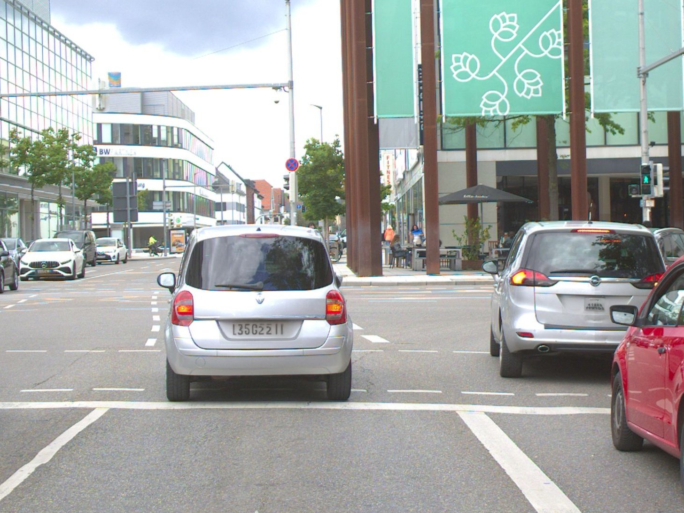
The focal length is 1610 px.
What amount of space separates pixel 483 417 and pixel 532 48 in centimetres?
3494

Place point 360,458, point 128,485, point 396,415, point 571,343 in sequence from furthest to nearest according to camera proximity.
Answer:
1. point 571,343
2. point 396,415
3. point 360,458
4. point 128,485

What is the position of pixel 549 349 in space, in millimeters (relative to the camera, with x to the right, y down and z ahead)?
(2100, 928, 16251)

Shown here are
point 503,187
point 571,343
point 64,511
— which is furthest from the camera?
point 503,187

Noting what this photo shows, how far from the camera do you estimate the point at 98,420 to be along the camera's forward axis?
1304 cm

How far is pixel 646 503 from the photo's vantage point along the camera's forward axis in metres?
9.34

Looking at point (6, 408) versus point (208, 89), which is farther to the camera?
point (208, 89)

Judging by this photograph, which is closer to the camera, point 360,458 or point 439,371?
point 360,458

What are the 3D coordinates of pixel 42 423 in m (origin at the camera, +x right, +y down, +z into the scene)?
(-2.39, 1.33, 12.88)

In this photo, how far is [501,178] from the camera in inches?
2540

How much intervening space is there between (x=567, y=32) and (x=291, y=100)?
8.39 metres

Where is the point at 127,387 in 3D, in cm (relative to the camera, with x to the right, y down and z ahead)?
(-212, 128, 1586)

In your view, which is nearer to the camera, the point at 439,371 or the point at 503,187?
the point at 439,371

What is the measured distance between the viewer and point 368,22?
155 feet

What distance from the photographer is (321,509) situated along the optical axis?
29.4ft

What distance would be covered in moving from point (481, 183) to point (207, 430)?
172 ft

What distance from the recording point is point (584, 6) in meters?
47.6

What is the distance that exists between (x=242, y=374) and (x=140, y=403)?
1.36m

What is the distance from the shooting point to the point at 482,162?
2465 inches

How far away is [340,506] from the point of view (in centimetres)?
902

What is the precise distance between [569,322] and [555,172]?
46954 millimetres

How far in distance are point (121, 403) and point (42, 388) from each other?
1838mm

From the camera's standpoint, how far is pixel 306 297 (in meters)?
13.5
